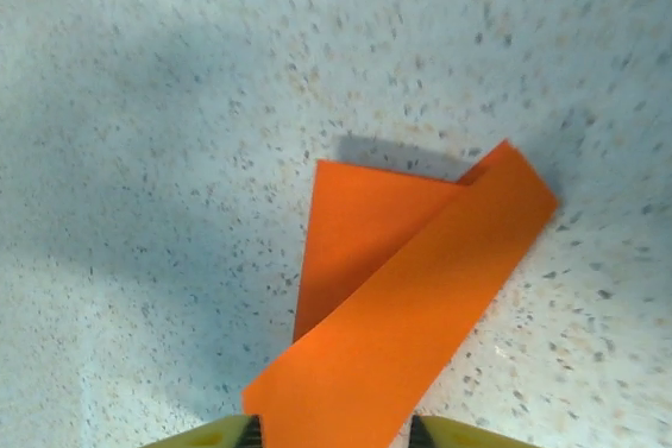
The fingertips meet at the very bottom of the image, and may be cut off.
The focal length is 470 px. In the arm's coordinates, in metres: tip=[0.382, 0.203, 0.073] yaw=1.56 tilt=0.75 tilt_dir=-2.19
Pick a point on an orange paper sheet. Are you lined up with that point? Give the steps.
Orange paper sheet: pixel (410, 256)
Going straight down, the gripper lands at: (463, 366)
Offset right in the image ~ -0.008 m
Offset up in the image ~ 0.035 m
Image right, in the arm's axes = (cos(yaw), sin(yaw)) = (cos(1.56), sin(1.56)) = (0.011, 1.000)
Image up, in the arm's axes = (-sin(yaw), cos(yaw)) = (-1.000, 0.011)
Move = offset right * image right + offset up * image up = -0.008 * (0.011, 1.000) + 0.035 * (-1.000, 0.011) = (-0.035, -0.008) m
Target = tip + move = (0.382, 0.203) + (-0.035, -0.008) = (0.347, 0.195) m
Distance to move = sqrt((-0.035)**2 + (-0.008)**2) = 0.036 m
Lined up (within 0.02 m)? 0.036 >= 0.02, so no
